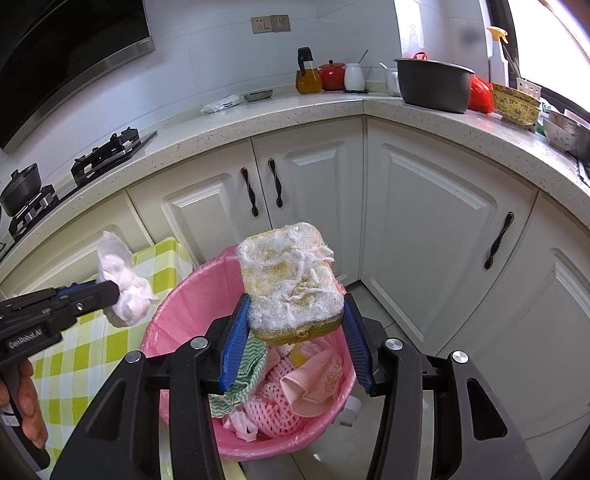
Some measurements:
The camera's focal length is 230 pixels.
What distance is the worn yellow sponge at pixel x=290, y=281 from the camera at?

11.4 cm

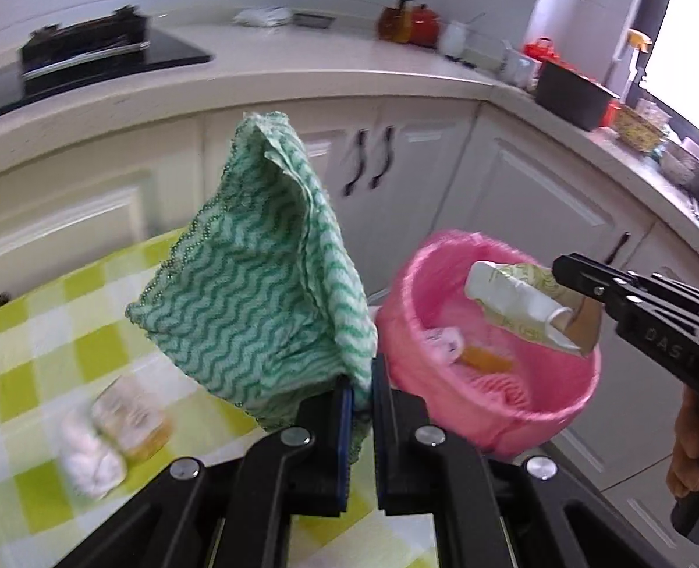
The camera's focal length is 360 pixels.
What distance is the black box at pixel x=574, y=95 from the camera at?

52.2 cm

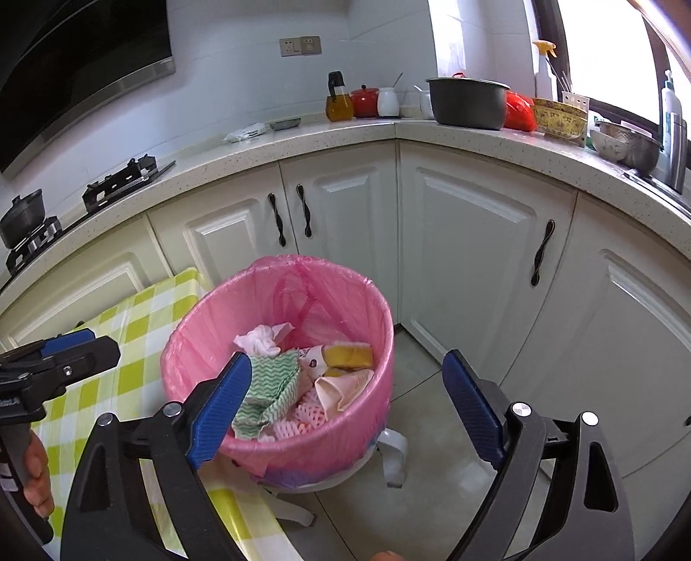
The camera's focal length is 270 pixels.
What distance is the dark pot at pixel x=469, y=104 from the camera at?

38.2 cm

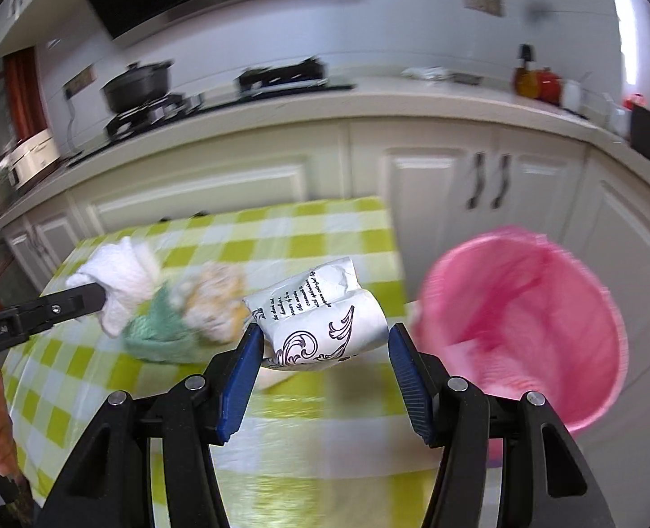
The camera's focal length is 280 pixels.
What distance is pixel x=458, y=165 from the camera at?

46.9 cm

